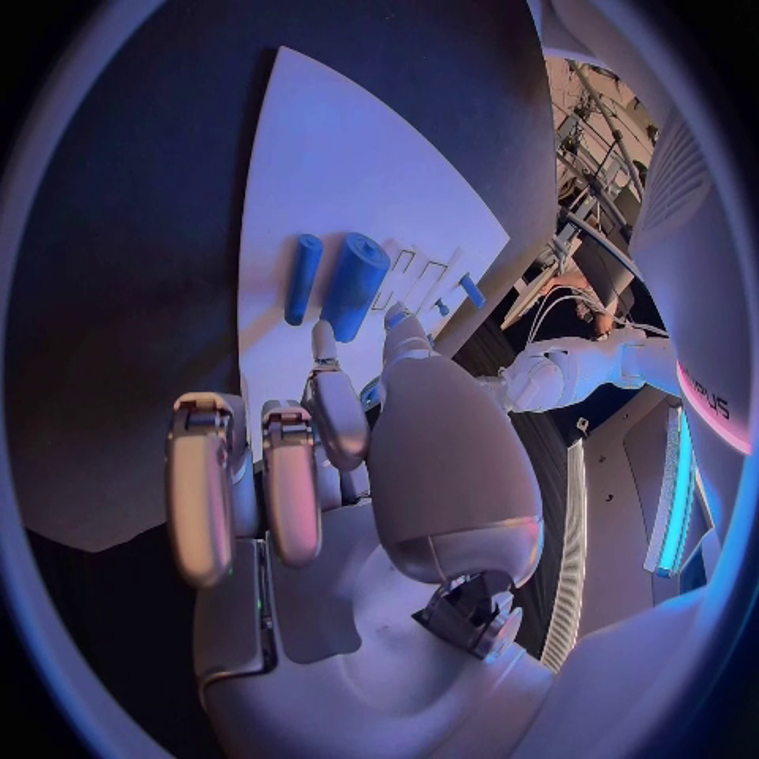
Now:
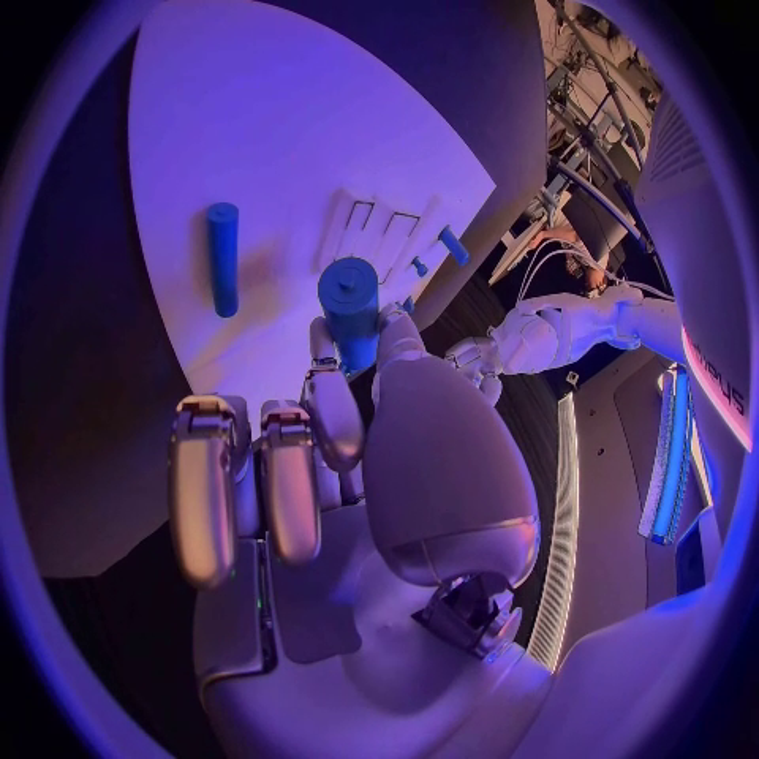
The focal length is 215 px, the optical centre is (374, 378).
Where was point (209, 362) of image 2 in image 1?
[263, 364]
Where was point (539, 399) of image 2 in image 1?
[549, 446]
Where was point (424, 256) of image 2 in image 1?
[446, 299]
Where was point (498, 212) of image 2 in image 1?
[512, 261]
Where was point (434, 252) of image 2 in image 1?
[454, 295]
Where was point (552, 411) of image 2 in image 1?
[562, 458]
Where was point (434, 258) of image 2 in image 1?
[454, 300]
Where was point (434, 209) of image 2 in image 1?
[457, 259]
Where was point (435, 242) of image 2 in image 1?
[456, 287]
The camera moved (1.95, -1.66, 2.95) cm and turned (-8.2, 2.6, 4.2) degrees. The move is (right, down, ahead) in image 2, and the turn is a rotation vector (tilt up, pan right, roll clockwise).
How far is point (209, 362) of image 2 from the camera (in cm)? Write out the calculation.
Match in image 1: (263, 364)
Lens distortion: too large to triangulate
Depth by eye ≈ 13.2 cm
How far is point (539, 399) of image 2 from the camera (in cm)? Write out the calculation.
Match in image 1: (549, 446)
Lens distortion: too large to triangulate
Depth by eye ≈ 198.5 cm
